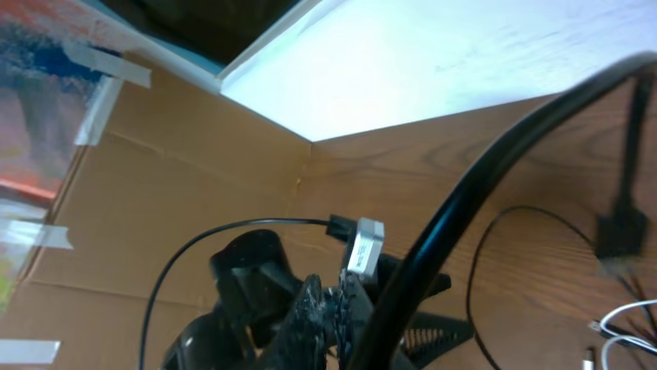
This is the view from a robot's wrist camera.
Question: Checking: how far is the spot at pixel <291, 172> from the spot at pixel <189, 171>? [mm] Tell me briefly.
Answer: 326 mm

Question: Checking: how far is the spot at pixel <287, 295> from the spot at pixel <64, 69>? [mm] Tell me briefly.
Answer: 869 mm

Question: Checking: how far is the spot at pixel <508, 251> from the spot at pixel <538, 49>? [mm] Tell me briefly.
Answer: 308 mm

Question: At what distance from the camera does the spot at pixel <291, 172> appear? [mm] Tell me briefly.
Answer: Maybe 1131 mm.

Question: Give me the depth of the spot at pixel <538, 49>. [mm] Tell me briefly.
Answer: Somewhere near 482 mm.

